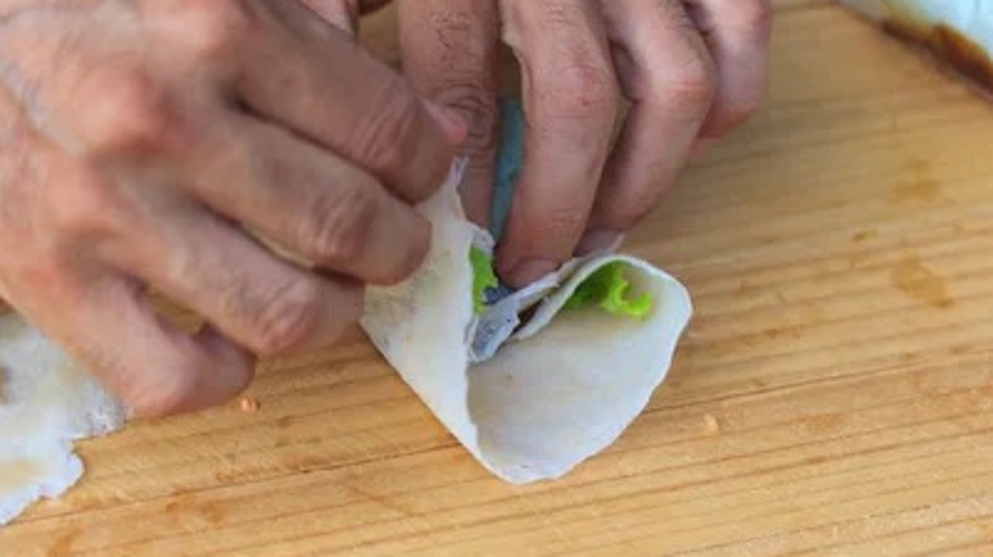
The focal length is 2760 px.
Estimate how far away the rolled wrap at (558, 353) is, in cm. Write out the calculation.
Opposite edges: (423, 209), (668, 372)
True size: about 8.4 cm
Size in pixels = sqrt((668 - 423)^2 + (372 - 209)^2) = 294 px
Distance from the camera = focal length * true size / size in pixels = 2760 * 8.4 / 294 = 78.9 cm
